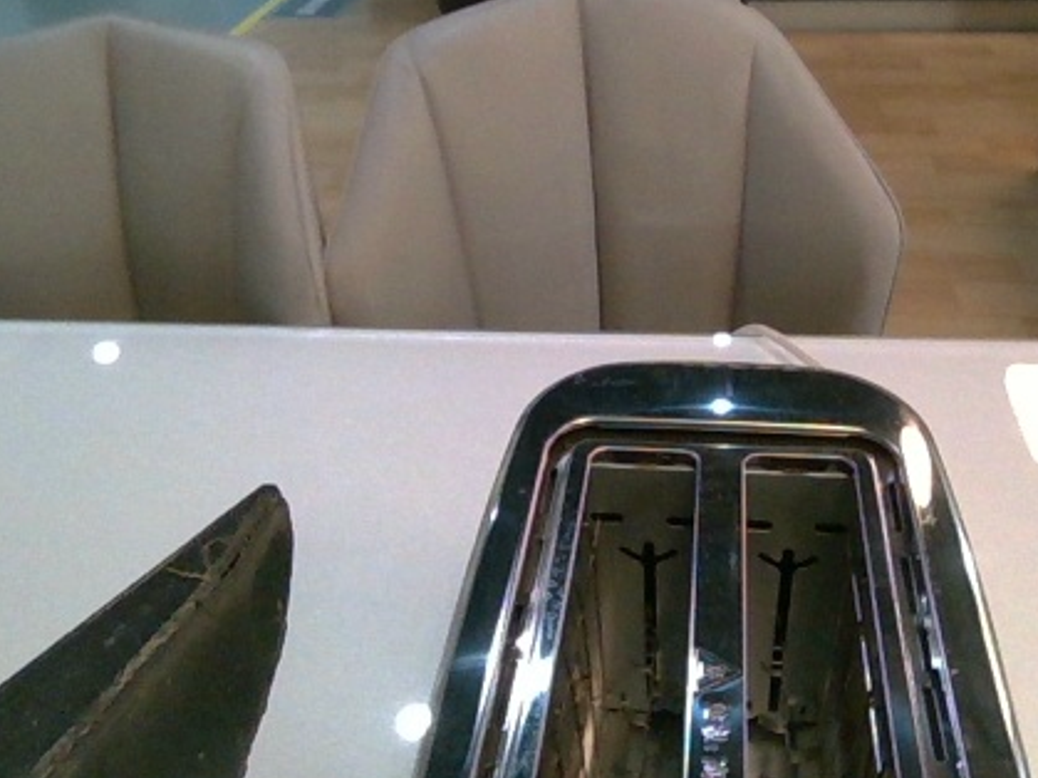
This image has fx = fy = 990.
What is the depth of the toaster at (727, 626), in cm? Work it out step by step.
Actual span ≈ 15.4 cm
Edges: (454, 626), (989, 626)
Span in the image = 989 - 454 = 535 px
Depth = focal length * actual span / span in the image = 990 * 15.4 / 535 = 28.5 cm
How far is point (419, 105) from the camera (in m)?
0.852
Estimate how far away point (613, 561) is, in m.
0.371
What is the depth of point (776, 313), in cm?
93.0
